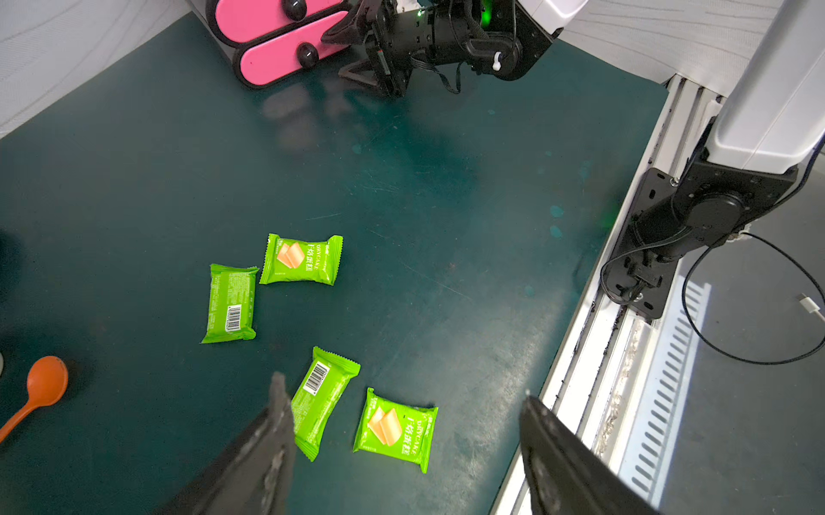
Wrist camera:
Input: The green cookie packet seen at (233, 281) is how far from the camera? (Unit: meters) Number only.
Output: 0.312
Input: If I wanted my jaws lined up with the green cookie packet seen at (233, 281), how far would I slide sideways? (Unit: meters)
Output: 0.188 left
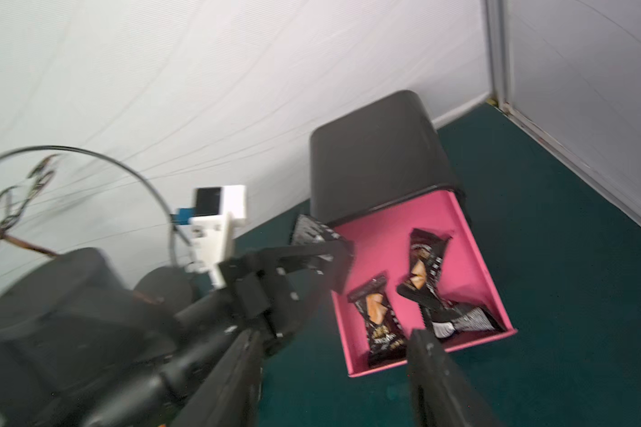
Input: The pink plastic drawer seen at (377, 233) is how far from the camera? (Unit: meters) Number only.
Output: 0.409
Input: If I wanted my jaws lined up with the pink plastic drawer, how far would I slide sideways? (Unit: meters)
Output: 0.067 right
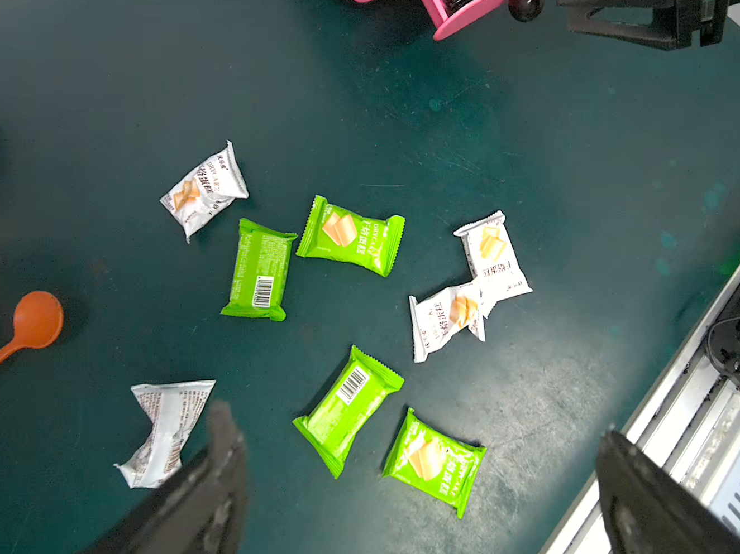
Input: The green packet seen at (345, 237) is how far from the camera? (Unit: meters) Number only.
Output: 0.336
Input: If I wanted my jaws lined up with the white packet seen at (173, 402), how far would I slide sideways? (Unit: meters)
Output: 0.188 left
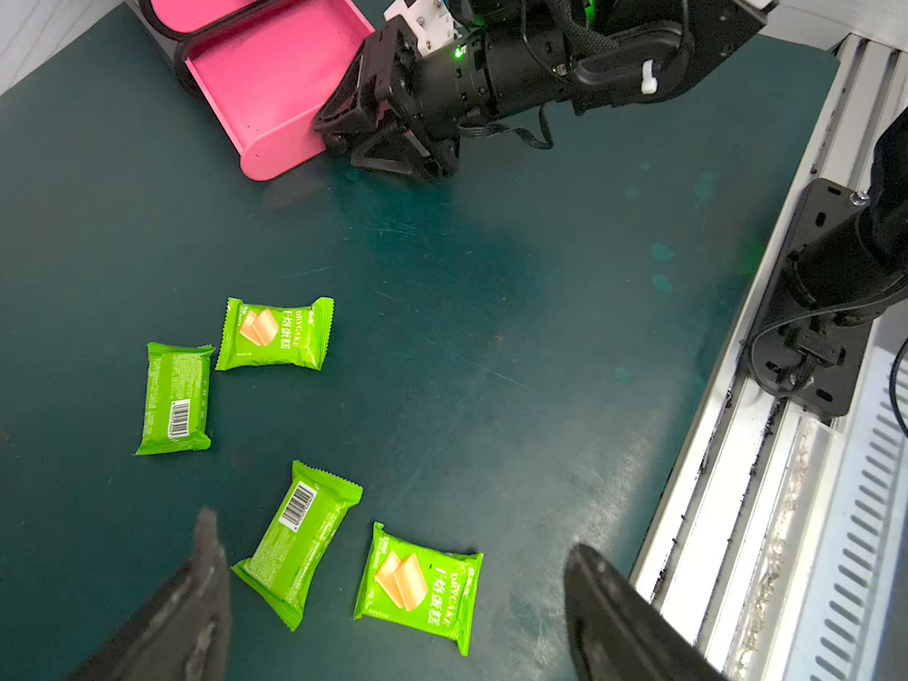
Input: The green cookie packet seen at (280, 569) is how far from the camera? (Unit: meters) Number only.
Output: 0.265
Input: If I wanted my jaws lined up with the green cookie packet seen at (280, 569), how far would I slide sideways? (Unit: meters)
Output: 0.073 left
